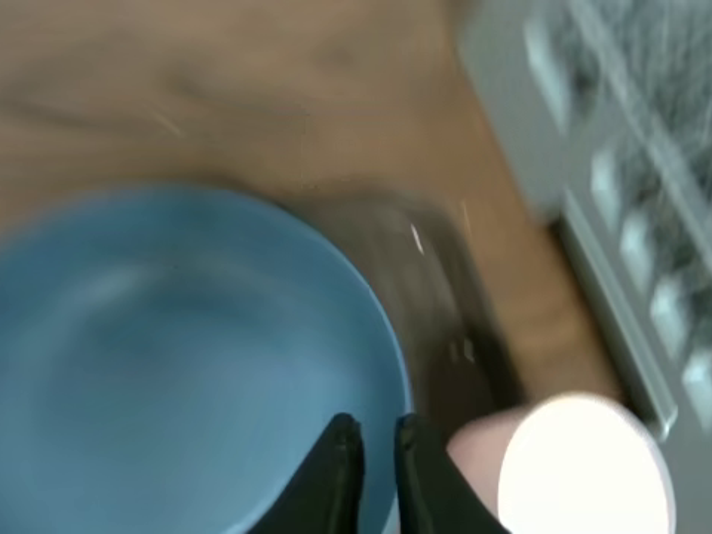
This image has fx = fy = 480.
Query: What's the camera's distance to point (419, 359)?
Result: 27.7cm
Query: What depth does the camera see point (324, 331) at?
Result: 25.2cm
Query: What's the z-distance of point (79, 416) from the camera?
Result: 22.5cm
